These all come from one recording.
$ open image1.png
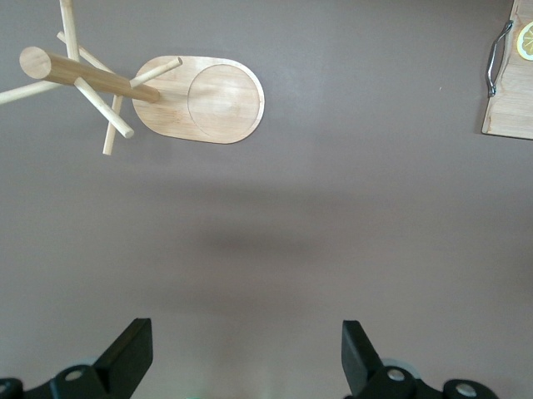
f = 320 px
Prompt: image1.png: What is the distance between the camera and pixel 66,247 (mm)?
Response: ~600mm.

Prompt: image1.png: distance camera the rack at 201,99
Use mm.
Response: ~535mm.

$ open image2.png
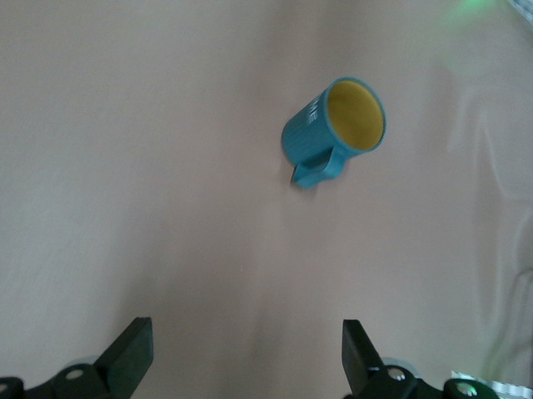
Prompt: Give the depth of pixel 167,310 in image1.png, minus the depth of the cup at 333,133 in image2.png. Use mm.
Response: 324mm.

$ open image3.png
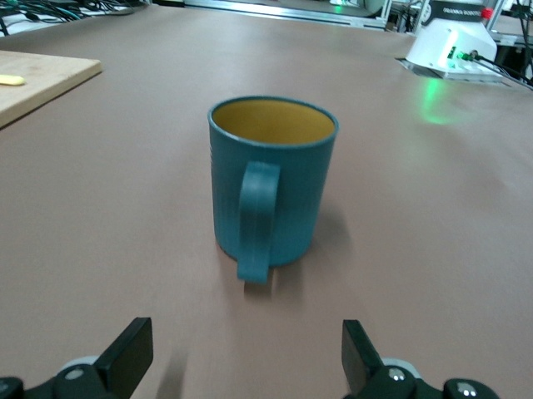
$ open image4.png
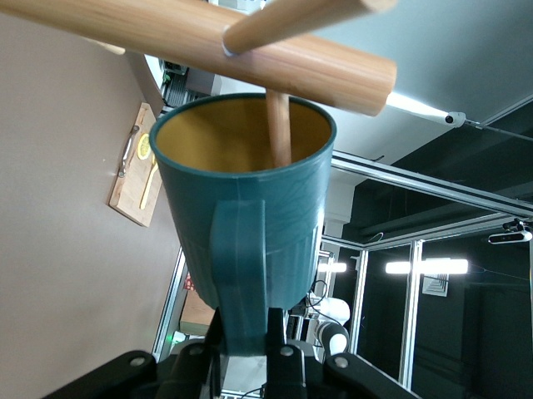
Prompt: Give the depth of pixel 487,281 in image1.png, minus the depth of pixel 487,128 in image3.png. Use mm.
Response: 127mm.

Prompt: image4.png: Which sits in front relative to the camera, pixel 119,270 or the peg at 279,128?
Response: The peg at 279,128.

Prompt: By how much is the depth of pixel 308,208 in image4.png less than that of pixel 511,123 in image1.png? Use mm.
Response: 413mm.

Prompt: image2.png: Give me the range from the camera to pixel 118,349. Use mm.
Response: ~121mm.

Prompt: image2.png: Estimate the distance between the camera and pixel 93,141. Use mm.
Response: ~302mm.

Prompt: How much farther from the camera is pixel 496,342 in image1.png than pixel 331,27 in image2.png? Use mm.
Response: 195mm.

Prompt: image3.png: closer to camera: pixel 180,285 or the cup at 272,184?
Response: The cup at 272,184.

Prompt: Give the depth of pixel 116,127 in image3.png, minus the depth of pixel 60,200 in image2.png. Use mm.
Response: 107mm.

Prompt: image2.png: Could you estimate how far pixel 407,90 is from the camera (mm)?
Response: ~522mm.

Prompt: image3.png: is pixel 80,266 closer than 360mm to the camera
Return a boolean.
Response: True

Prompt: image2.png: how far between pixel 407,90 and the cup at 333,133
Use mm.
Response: ~292mm.

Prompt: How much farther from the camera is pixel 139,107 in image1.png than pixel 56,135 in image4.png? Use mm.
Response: 120mm.

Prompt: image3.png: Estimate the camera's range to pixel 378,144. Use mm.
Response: ~414mm.

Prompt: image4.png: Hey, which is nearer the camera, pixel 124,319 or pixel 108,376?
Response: Pixel 108,376.

